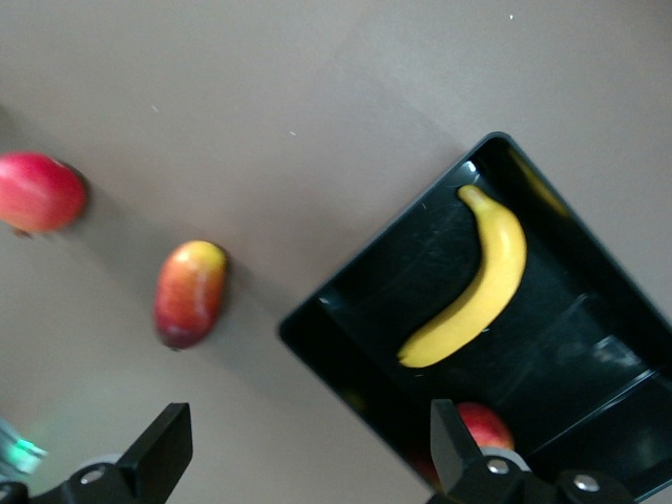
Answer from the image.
Question: To tow the pomegranate over to the banana, which way should the robot drag it, left or right?
Answer: Right

Question: A pointer held at the apple should indicate the pomegranate. Which way in the image does it aim horizontally, right or left?
Answer: Left

Question: Would the mango have to move rightward in the picture to reach its centre?
Answer: Yes

Question: Imagine arms parked at each side of the frame. Which arm, left or right, would need to stretch less to reach the banana?
Answer: Right

Question: In a coordinate system for this image where y increases upward, would the apple get a lower y value than the pomegranate?
Answer: Yes

Question: If you crop this photo a little at a time from the bottom edge, which of the mango or the apple gets cut off first?
Answer: The apple

